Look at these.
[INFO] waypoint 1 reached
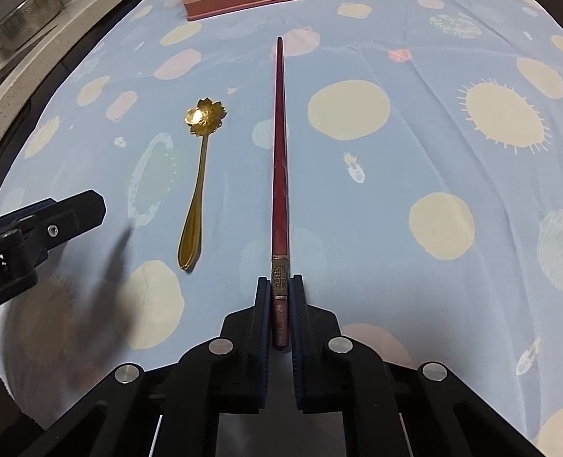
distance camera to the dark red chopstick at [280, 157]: 162 millimetres
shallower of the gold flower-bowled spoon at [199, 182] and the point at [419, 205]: The point at [419, 205]
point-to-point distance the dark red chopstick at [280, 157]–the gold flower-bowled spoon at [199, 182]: 49 millimetres
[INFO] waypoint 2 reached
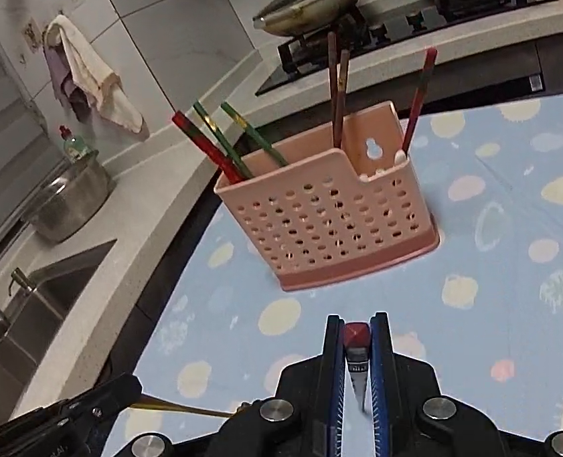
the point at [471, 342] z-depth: 300 millimetres
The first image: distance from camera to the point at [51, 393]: 126 millimetres
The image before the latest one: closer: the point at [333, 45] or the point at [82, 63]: The point at [333, 45]
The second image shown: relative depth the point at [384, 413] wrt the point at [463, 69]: -654 millimetres
